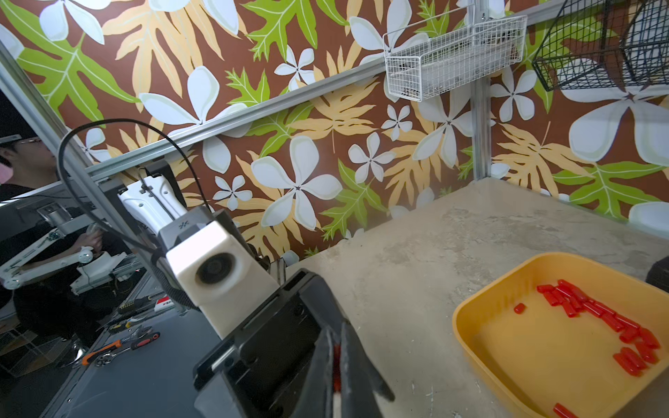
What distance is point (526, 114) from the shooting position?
2.002 feet

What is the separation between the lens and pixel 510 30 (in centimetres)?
51.7

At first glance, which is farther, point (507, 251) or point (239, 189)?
point (239, 189)

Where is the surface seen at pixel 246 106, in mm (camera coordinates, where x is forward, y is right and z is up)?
(572, -211, 232)

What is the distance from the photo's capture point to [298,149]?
64.1 cm

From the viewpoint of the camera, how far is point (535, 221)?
54.4 centimetres

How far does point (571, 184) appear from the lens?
0.571 meters

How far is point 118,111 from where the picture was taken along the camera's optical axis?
0.517 meters

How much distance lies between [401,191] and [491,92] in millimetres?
365

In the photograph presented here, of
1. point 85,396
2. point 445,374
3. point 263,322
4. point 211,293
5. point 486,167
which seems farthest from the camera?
point 486,167

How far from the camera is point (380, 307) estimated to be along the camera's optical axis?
1.607ft

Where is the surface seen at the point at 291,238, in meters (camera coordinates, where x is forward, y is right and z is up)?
(0.736, -0.129, -0.088)

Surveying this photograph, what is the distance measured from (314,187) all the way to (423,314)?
0.416 m

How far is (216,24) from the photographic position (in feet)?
1.655

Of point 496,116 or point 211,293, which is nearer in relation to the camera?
point 211,293

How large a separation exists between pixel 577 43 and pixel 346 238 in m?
0.671

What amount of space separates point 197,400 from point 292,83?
0.590 metres
